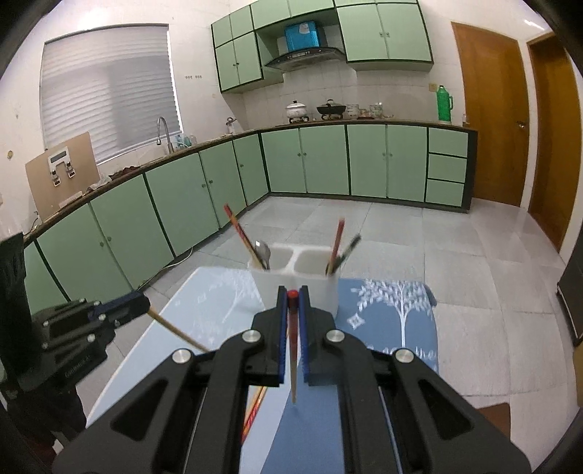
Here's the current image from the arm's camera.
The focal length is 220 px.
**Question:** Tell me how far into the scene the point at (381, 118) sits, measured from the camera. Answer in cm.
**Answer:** approx. 167.4 centimeters

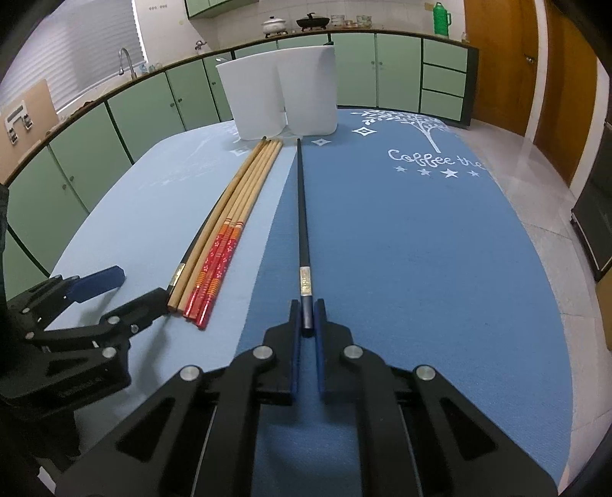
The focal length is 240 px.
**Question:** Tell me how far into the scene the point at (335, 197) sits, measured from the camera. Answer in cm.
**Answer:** approx. 19.3 centimeters

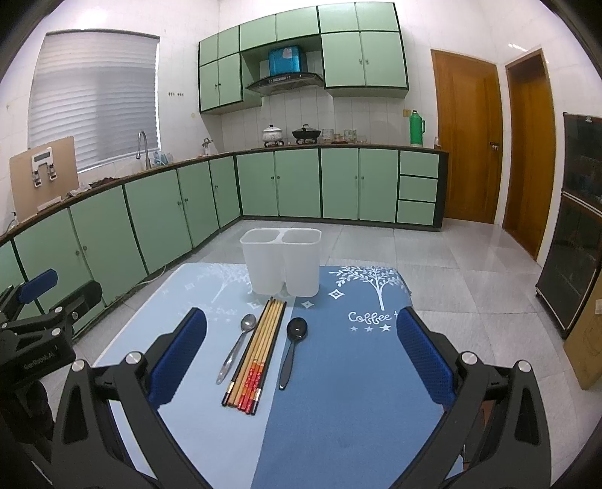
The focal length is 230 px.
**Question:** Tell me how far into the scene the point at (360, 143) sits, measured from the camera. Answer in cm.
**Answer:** approx. 193.8 centimeters

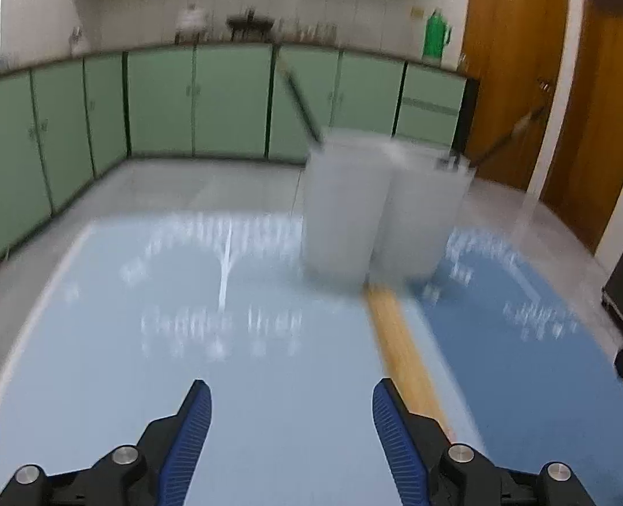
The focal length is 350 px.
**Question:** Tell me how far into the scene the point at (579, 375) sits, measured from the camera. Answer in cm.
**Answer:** approx. 25.6 centimeters

